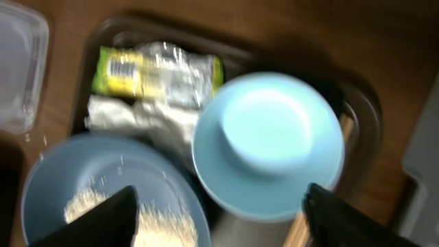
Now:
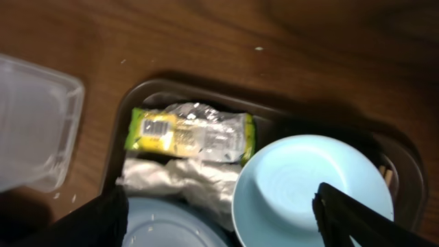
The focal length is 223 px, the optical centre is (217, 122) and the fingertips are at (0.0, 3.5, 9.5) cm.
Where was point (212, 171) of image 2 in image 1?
[178, 113]
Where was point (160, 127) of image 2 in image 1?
[127, 68]
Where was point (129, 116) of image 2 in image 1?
[97, 56]
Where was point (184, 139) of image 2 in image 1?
[151, 81]
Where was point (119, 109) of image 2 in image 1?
[85, 49]
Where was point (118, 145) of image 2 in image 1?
[85, 87]
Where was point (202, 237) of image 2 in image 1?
[169, 180]
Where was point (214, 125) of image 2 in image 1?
[181, 67]
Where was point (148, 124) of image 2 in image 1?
[114, 64]
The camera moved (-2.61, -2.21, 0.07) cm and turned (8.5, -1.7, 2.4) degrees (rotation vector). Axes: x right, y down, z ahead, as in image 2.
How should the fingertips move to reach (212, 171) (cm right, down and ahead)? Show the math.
Same point in image 1: (178, 113)
Lens distortion: small
Corrected for the turn = (178, 113) rotated by (-8.5, 1.7, -2.4) degrees = (185, 148)
Shift in x = 185 - 212 = -27 px
Pixels from centre = 185 - 217 = -32 px
Depth = (focal length × move right - pixels from centre × move ahead) / shift = (223 × (-2.61) - (-32) × 0.07) / (-27) = (-582.03 - (-2.24)) / (-27) = -579.79 / (-27) = 21.5 cm
Right of the camera = (x - centre x) × depth / focal length = (212 - 217) × 21.5 / 223 = -0.5 cm
Down from the camera = (y - centre y) × depth / focal length = (171 - 122) × 21.5 / 223 = 4.7 cm
Offset = (right, down, depth) - fingertips = (-0.5, 4.7, 21.5) - (0.0, 3.5, 9.5) = (-0.5, 1.2, 12.0) cm
Between the fingers? no
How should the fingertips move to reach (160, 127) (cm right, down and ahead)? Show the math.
Same point in image 1: (127, 68)
Lens distortion: small
Corrected for the turn = (127, 68) rotated by (-8.5, 1.7, -2.4) degrees = (135, 106)
Shift in x = 135 - 160 = -25 px
Pixels from centre = 135 - 217 = -82 px
Depth = (focal length × move right - pixels from centre × move ahead) / shift = (223 × (-2.61) - (-82) × 0.07) / (-25) = (-582.03 - (-5.74)) / (-25) = -576.29 / (-25) = 23.1 cm
Right of the camera = (x - centre x) × depth / focal length = (160 - 217) × 23.1 / 223 = -5.9 cm
Down from the camera = (y - centre y) × depth / focal length = (127 - 122) × 23.1 / 223 = 0.5 cm
Offset = (right, down, depth) - fingertips = (-5.9, 0.5, 23.1) - (0.0, 3.5, 9.5) = (-5.9, -3.0, 13.6) cm
Between the fingers? no
